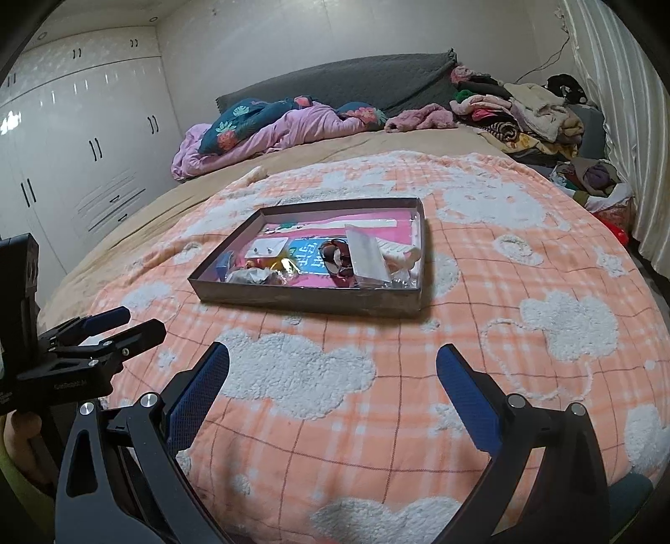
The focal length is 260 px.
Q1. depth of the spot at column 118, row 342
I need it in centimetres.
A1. The distance from the camera to the spot at column 118, row 342 is 11.8 cm.

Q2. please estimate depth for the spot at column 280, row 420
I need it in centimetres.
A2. The spot at column 280, row 420 sits 19.3 cm from the camera.

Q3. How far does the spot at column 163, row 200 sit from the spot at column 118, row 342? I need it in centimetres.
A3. Measured in 3D, the distance from the spot at column 118, row 342 to the spot at column 163, row 200 is 146.1 cm.

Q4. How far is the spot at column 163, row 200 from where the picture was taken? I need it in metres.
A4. The spot at column 163, row 200 lies at roughly 1.208 m from the camera.

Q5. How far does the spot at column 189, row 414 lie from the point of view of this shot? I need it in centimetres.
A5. The distance from the camera to the spot at column 189, row 414 is 6.9 cm.

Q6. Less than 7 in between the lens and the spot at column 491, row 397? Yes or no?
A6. yes

